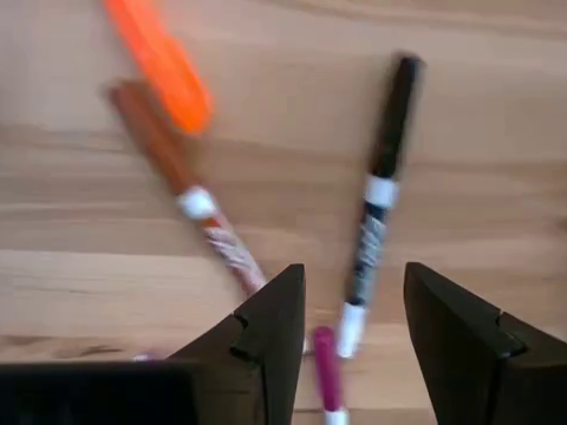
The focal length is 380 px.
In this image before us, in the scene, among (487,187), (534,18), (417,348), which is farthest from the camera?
(487,187)

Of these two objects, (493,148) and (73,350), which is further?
(73,350)

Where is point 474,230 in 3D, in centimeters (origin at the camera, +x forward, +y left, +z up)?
(16.9, -8.9, -0.9)

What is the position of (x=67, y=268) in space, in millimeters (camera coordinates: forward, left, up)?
(182, 96, -25)

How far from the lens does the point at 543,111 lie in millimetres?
148

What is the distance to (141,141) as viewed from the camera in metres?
0.156

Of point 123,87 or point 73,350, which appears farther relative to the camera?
point 73,350

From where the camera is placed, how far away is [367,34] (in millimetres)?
142

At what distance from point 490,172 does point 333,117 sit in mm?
74

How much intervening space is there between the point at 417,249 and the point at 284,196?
6.7cm

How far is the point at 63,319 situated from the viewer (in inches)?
7.54

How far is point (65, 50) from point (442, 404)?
16.7 centimetres

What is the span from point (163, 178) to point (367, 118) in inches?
3.39

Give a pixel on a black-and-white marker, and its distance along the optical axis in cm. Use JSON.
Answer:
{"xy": [375, 207], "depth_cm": 16.0}

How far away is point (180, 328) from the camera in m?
0.193

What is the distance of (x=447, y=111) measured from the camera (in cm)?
15.1

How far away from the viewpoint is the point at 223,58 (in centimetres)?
14.7

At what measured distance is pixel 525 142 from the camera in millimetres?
153
